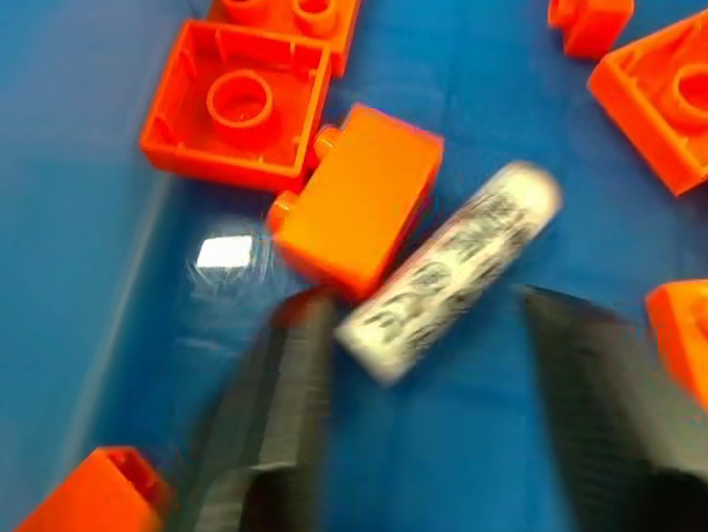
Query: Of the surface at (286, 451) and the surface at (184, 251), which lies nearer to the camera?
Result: The surface at (286, 451), I think.
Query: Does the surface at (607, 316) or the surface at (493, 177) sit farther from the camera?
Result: The surface at (493, 177) is further.
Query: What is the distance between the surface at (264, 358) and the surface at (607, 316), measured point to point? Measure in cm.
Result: Roughly 5.6 cm in a straight line.
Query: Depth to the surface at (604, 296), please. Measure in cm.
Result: Looks like 11.6 cm.
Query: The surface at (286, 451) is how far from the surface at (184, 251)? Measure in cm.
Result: About 6.5 cm apart.
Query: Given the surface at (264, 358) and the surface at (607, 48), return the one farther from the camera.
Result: Farther: the surface at (607, 48)
